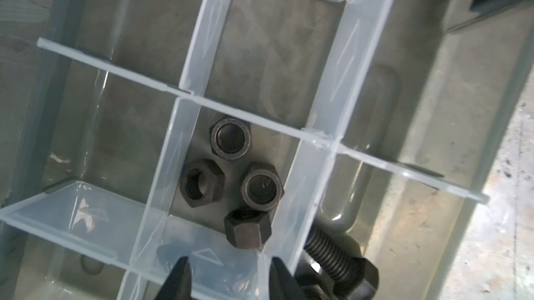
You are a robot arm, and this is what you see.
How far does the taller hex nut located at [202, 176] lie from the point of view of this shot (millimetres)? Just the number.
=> 151
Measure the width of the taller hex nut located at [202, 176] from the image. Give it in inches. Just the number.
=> 1.1
